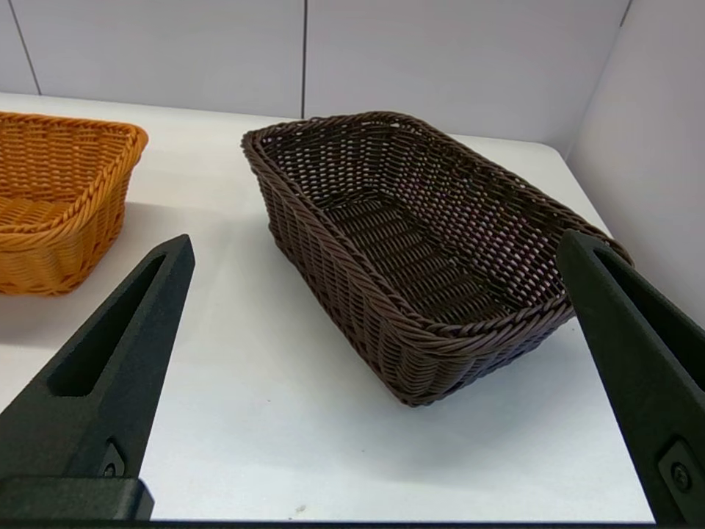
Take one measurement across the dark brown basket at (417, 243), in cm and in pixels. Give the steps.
True size ≈ 19.4 cm
Edges: (319, 301), (488, 159)
Size in the image = √((488 - 319)² + (301 - 159)²) = 221 px
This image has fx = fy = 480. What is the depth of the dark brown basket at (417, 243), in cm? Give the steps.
Distance from the camera = focal length × true size / size in the image = 480 × 19.4 / 221 = 42.1 cm
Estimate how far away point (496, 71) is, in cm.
61.7
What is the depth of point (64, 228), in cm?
33.3
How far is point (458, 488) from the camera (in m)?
0.281
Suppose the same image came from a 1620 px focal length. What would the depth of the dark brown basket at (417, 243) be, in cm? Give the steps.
Distance from the camera = focal length × true size / size in the image = 1620 × 19.4 / 221 = 142.2 cm
